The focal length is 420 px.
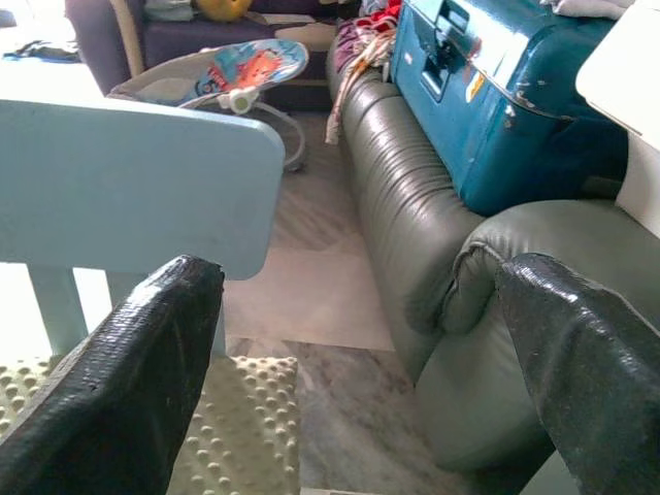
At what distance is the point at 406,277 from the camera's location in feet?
2.274

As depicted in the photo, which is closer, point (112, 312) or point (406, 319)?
point (112, 312)

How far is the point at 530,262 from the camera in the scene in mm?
92

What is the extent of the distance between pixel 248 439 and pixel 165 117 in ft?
1.202

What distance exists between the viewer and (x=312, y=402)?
2.951ft

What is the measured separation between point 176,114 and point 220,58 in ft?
3.988

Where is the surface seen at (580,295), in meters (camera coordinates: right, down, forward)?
(0.045, 0.009, 0.074)

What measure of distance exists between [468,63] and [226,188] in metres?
0.448

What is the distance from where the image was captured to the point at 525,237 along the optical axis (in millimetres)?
478

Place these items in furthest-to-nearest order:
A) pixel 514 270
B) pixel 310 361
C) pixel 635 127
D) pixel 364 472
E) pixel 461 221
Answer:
pixel 310 361 > pixel 364 472 > pixel 461 221 > pixel 635 127 > pixel 514 270

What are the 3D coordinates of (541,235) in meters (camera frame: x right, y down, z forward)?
(0.238, -0.009, 0.467)

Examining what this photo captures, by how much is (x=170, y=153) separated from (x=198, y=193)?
0.049 m

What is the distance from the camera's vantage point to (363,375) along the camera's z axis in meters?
0.952

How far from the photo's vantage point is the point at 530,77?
51.4 cm

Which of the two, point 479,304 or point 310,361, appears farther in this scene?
point 310,361

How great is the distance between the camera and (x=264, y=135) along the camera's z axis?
0.425 m

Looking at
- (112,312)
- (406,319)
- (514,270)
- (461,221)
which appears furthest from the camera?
(406,319)

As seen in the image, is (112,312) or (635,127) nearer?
(112,312)

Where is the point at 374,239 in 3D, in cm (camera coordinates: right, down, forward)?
(9.9, -0.8, 89.6)

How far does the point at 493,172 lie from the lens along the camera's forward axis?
1.960ft

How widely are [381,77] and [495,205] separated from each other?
60.9cm

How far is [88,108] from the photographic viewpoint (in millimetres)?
411

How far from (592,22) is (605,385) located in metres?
0.620
